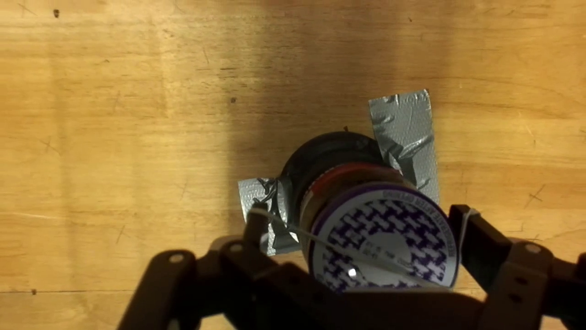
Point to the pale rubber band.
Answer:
[311,236]

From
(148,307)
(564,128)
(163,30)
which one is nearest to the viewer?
(148,307)

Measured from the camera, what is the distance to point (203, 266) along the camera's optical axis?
11.2 cm

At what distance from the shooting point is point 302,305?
0.081m

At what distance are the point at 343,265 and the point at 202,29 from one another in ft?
0.670

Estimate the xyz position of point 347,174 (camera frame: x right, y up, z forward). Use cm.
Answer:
(2.8, -0.4, 17.9)

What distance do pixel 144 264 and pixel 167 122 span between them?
0.126 meters

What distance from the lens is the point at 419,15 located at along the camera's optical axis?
258mm

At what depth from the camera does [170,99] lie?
266 millimetres

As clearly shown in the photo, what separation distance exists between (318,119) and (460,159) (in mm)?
124

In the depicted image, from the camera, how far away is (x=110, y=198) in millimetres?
280

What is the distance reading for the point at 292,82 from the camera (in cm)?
26.5

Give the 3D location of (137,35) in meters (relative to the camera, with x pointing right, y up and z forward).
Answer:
(-0.120, 0.100, 0.256)

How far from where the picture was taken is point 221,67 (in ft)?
0.859

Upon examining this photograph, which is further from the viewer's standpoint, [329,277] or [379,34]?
[379,34]

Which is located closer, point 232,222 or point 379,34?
point 379,34

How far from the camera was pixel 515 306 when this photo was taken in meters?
0.081

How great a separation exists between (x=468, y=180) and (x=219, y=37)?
0.234 metres
